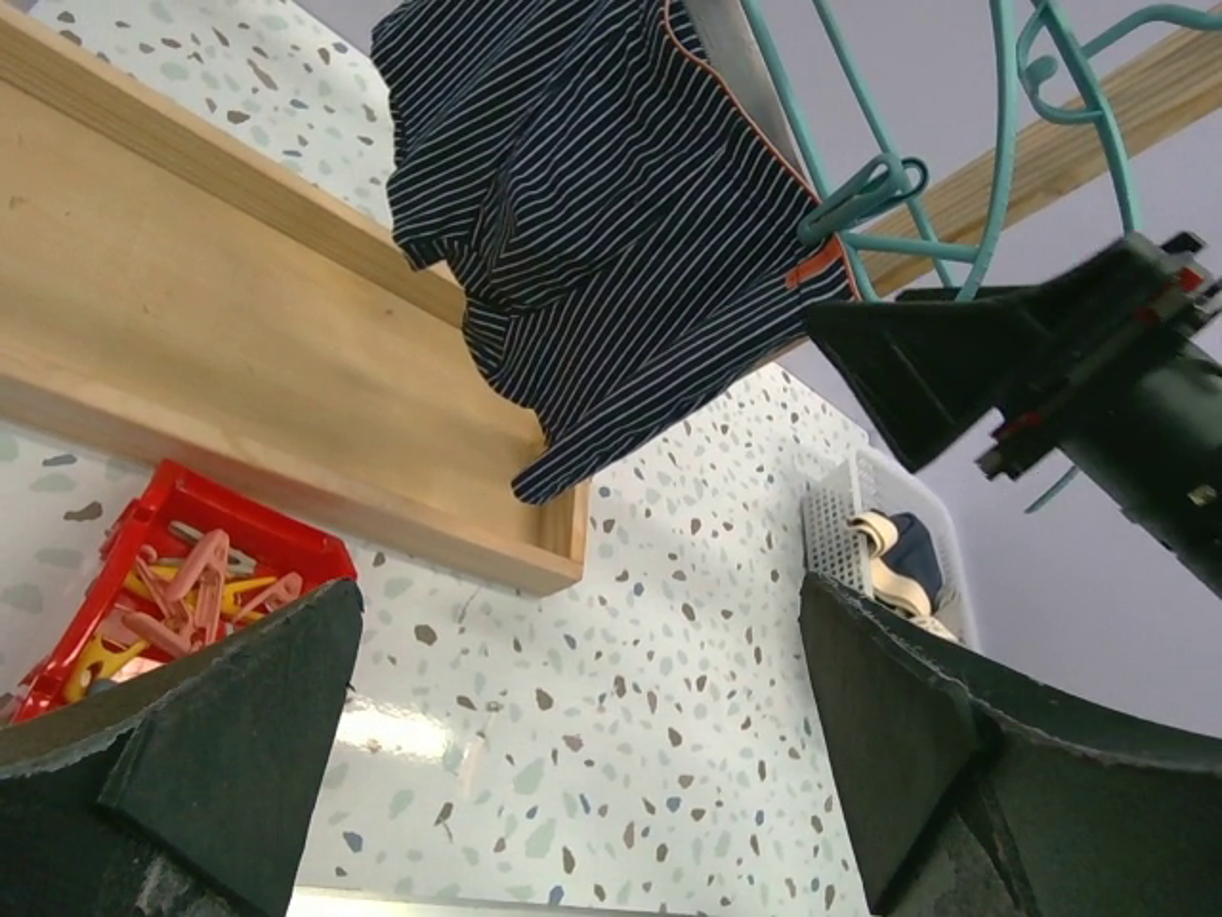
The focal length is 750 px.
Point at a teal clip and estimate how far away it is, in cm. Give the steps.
Pixel: (881, 186)
Edge pixels: (850, 178), (871, 219)
Span in the image = √((871 - 850)² + (219 - 178)²) = 46 px
Actual span ≈ 2.0 cm
Depth = focal length · actual span / span in the image = 750 · 2.0 / 46 = 32.6 cm
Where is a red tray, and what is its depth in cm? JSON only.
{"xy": [180, 495], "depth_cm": 42.8}
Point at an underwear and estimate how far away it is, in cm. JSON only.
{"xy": [608, 209], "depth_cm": 38.1}
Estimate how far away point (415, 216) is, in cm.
46.0
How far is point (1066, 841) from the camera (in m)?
0.063
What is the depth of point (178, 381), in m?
0.485
